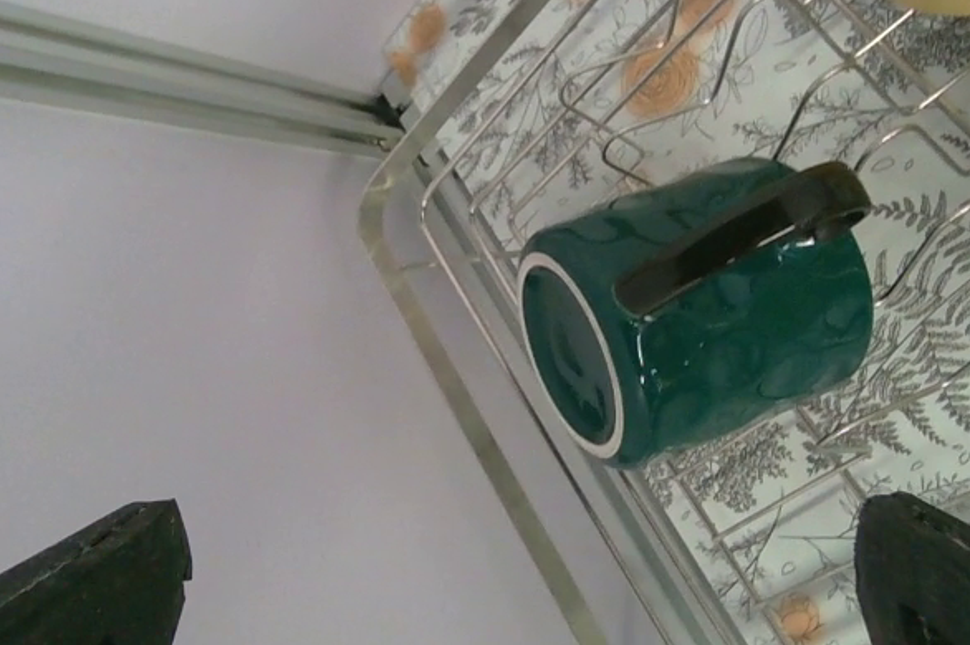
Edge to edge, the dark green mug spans 7.7cm.
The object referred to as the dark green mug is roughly 11.1cm long.
